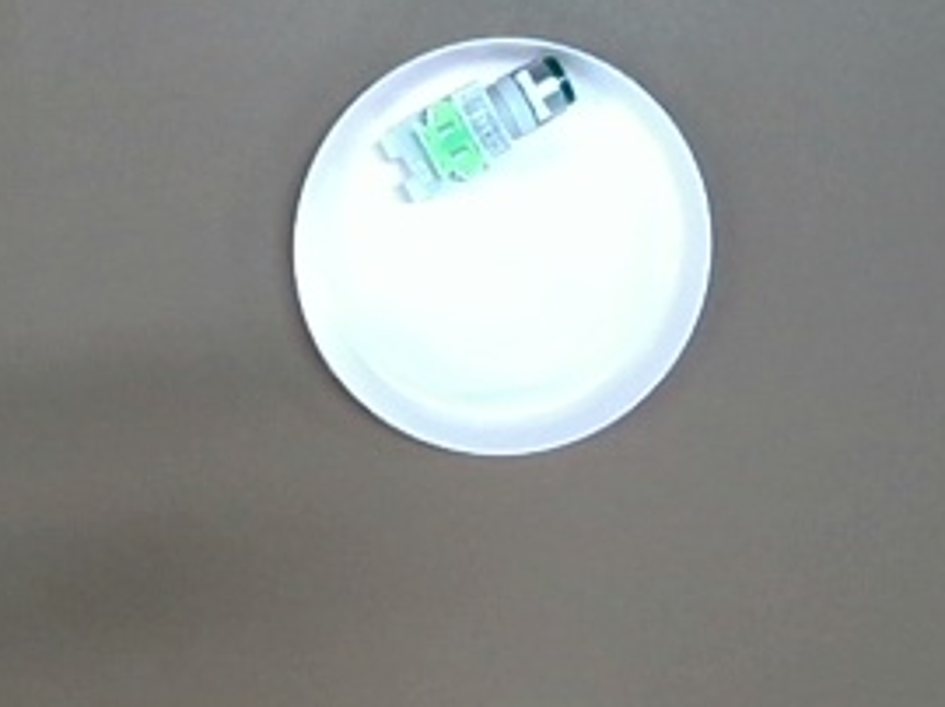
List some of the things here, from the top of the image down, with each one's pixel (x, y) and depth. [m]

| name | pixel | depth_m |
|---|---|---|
| clear green connector | [463, 134] | 0.590 |
| white round plate | [526, 309] | 0.620 |

